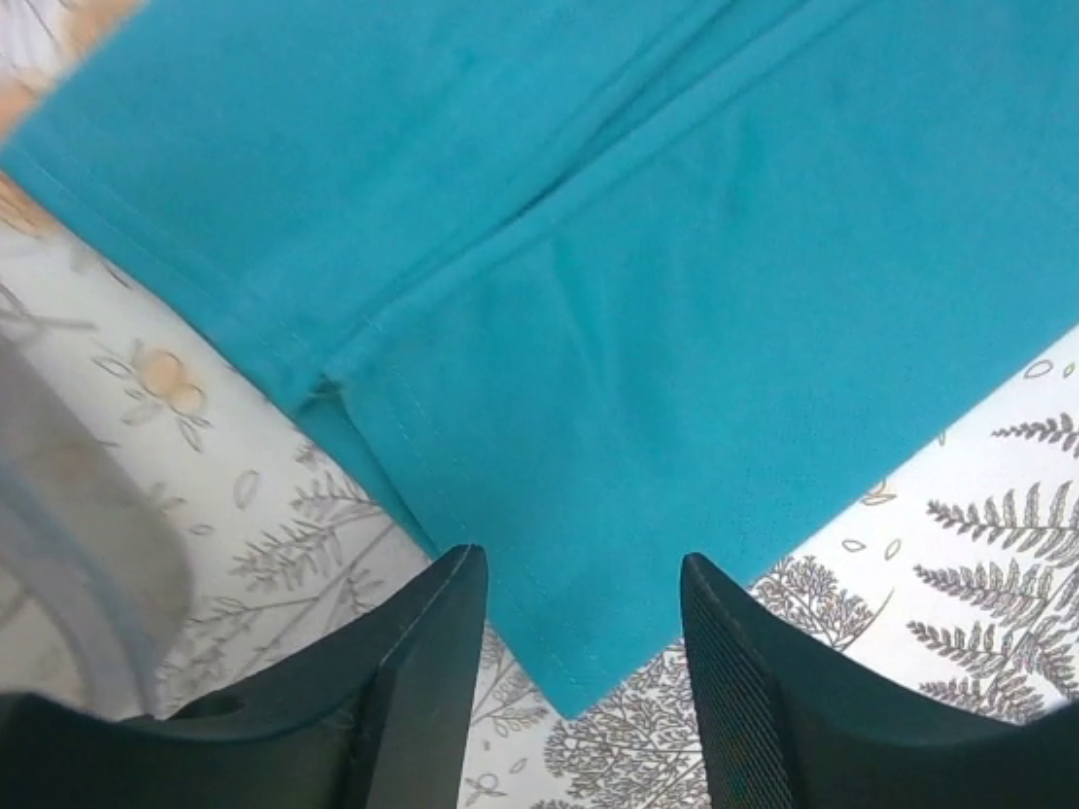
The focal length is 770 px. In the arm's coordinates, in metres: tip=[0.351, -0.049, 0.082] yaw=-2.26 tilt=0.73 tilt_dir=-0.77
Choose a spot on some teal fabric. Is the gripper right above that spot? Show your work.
Teal fabric: at (619, 281)
Going straight down, the gripper lands at: (563, 500)
Error right in the image: about 0.015 m
Error up in the image: about 0.062 m
Image right, in the arm's axes = (cos(yaw), sin(yaw)) = (cos(-2.26), sin(-2.26)) = (-0.636, -0.772)
Image up, in the arm's axes = (-sin(yaw), cos(yaw)) = (0.772, -0.636)
Move = error right * image right + error up * image up = 0.015 * (-0.636, -0.772) + 0.062 * (0.772, -0.636) = (0.038, -0.051) m
Goal = tip + move = (0.351, -0.049) + (0.038, -0.051) = (0.389, -0.100) m
Length of the move = sqrt(0.038^2 + (-0.051)^2) = 0.064 m
Lined up (within 0.02 m)? 0.064 >= 0.02, so no
